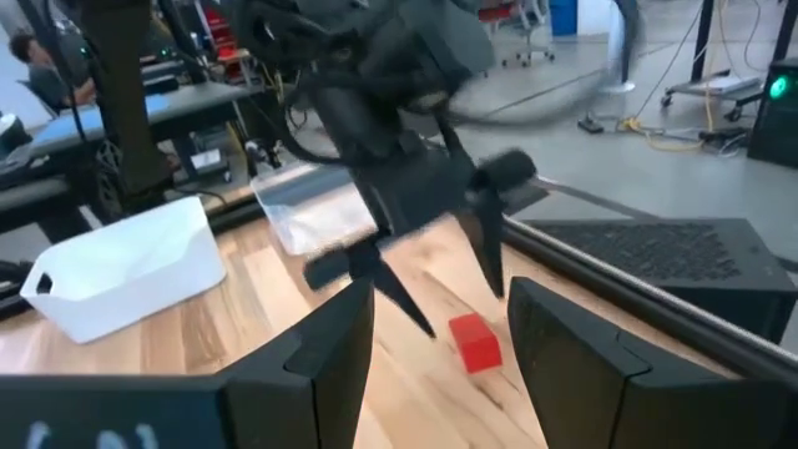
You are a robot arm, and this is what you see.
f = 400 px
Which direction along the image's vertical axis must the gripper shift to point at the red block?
down
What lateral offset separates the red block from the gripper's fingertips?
right: 0.049 metres
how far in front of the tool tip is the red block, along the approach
approximately 0.186 metres
